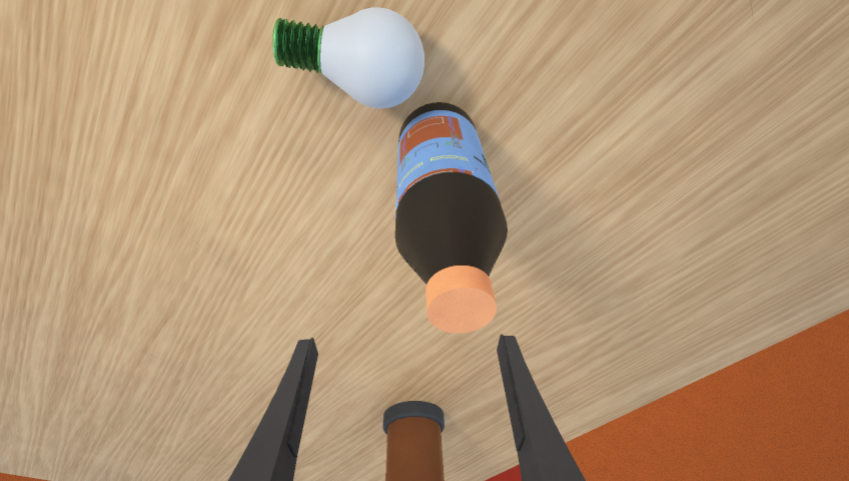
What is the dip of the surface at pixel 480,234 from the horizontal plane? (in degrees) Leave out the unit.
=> 63
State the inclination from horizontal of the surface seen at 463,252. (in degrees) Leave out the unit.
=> 63
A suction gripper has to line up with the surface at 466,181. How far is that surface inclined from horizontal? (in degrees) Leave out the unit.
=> 90
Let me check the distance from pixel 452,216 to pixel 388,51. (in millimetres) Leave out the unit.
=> 99
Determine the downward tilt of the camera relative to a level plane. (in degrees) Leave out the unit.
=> 50
